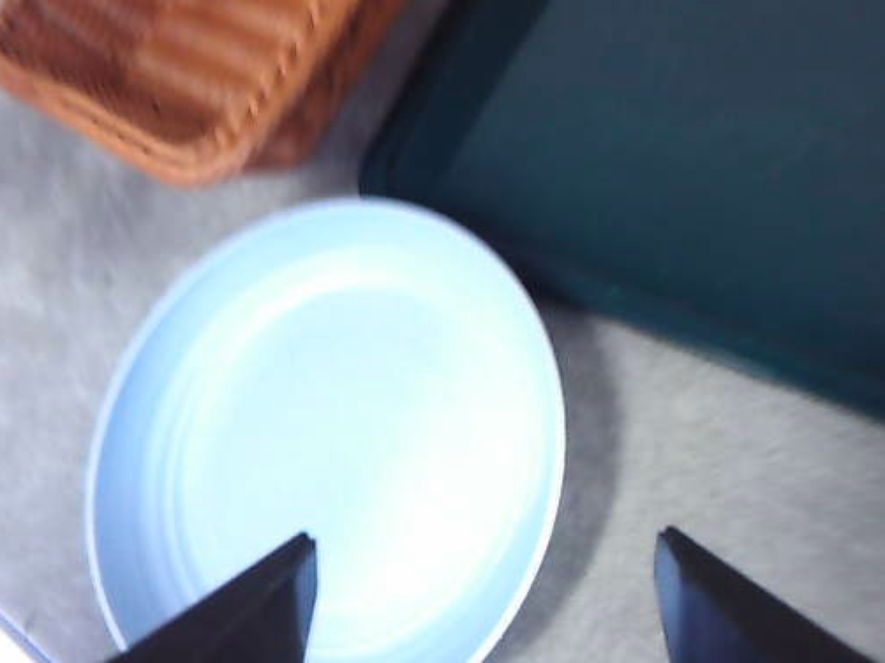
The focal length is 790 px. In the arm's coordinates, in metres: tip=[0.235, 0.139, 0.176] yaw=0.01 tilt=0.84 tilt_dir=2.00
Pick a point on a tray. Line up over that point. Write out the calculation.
Tray: pixel (753, 156)
Where the gripper would land: (677, 618)
Gap right in the image ≈ 0.041 m
Gap up in the image ≈ 0.154 m
Image right, in the arm's axes = (cos(yaw), sin(yaw)) = (cos(0.01), sin(0.01)) = (1.000, 0.010)
Image up, in the arm's axes = (-sin(yaw), cos(yaw)) = (-0.010, 1.000)
Move = gap right * image right + gap up * image up = 0.041 * (1.000, 0.010) + 0.154 * (-0.010, 1.000) = (0.039, 0.154) m
New position = tip + move = (0.235, 0.139) + (0.039, 0.154) = (0.274, 0.293) m
Length of the move = sqrt(0.039^2 + 0.154^2) = 0.159 m
Lined up to begin with (within 0.02 m)? 0.159 >= 0.02, so no
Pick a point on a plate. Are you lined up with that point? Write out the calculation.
Plate: pixel (332, 462)
Where the gripper would land: (677, 618)
Gap right in the image ≈ -0.127 m
Gap up in the image ≈ 0.058 m
Image right, in the arm's axes = (cos(yaw), sin(yaw)) = (cos(0.01), sin(0.01)) = (1.000, 0.010)
Image up, in the arm's axes = (-sin(yaw), cos(yaw)) = (-0.010, 1.000)
Move = gap right * image right + gap up * image up = -0.127 * (1.000, 0.010) + 0.058 * (-0.010, 1.000) = (-0.128, 0.057) m
New position = tip + move = (0.235, 0.139) + (-0.128, 0.057) = (0.107, 0.196) m
Length of the move = sqrt((-0.128)^2 + 0.057^2) = 0.140 m
Lined up (within 0.02 m)? 0.140 >= 0.02, so no
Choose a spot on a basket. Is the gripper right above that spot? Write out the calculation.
Basket: pixel (198, 50)
Where the gripper would land: (677, 618)
Gap right in the image ≈ -0.205 m
Gap up in the image ≈ 0.267 m
Image right, in the arm's axes = (cos(yaw), sin(yaw)) = (cos(0.01), sin(0.01)) = (1.000, 0.010)
Image up, in the arm's axes = (-sin(yaw), cos(yaw)) = (-0.010, 1.000)
Move = gap right * image right + gap up * image up = -0.205 * (1.000, 0.010) + 0.267 * (-0.010, 1.000) = (-0.208, 0.265) m
New position = tip + move = (0.235, 0.139) + (-0.208, 0.265) = (0.027, 0.404) m
Length of the move = sqrt((-0.208)^2 + 0.265^2) = 0.337 m
Lined up (within 0.02 m)? 0.337 >= 0.02, so no
